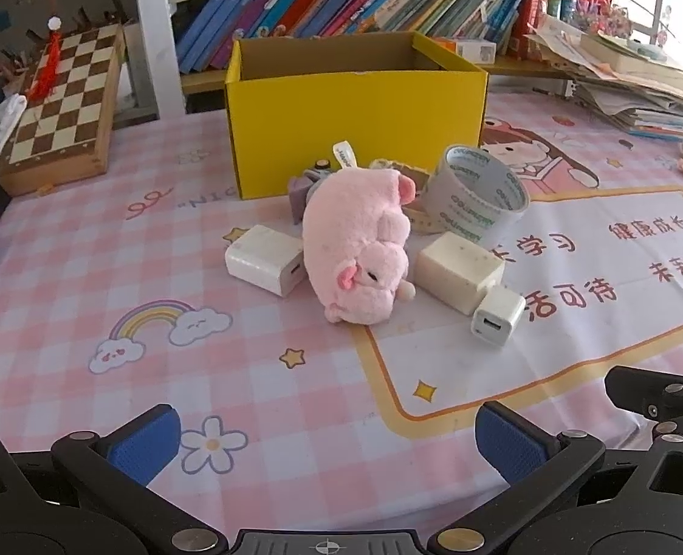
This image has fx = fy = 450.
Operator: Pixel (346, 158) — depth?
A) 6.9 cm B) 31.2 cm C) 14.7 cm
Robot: B
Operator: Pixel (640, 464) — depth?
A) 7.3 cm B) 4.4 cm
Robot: A
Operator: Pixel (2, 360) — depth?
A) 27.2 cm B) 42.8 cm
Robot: A
